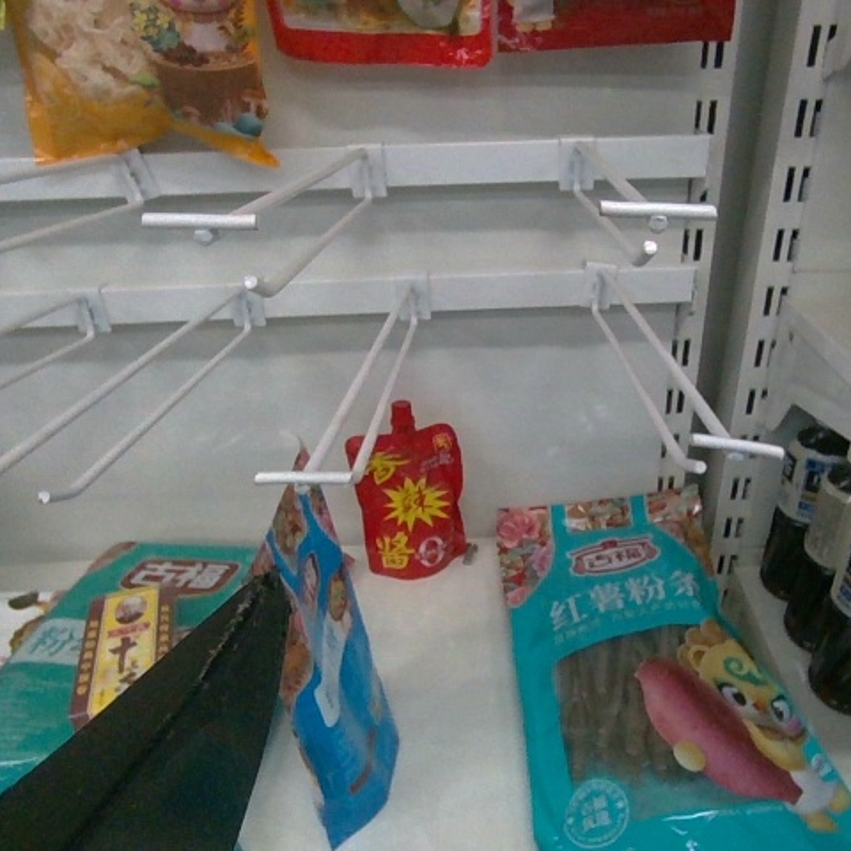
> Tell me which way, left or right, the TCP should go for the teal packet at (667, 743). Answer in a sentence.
To grasp the teal packet at (667, 743), the jaws have to slide right.
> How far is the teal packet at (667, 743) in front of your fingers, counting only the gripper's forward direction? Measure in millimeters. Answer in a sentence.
Along the tool axis, the teal packet at (667, 743) sits beyond the tool tip by 220mm.
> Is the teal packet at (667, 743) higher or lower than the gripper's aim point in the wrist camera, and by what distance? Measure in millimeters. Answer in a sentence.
For the arm to point straight at the teal packet at (667, 743), its up/down shift in the gripper's own frame is 329mm down.
